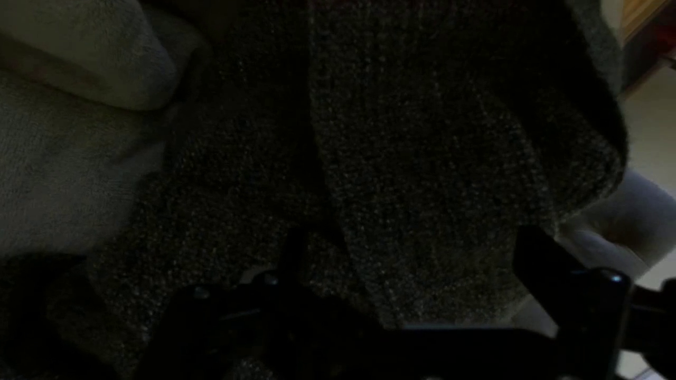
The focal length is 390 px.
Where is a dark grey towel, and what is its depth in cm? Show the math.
Position in the image: (400, 124)
Opposite edges: (140, 197), (622, 123)
Span in the image = sqrt((622 - 140)^2 + (197 - 123)^2) = 488 px
True span ≈ 22.8 cm
Distance from the camera = focal length * true span / span in the image = 390 * 22.8 / 488 = 18.2 cm
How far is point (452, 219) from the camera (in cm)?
17.3
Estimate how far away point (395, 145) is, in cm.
18.0
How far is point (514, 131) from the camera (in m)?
0.166
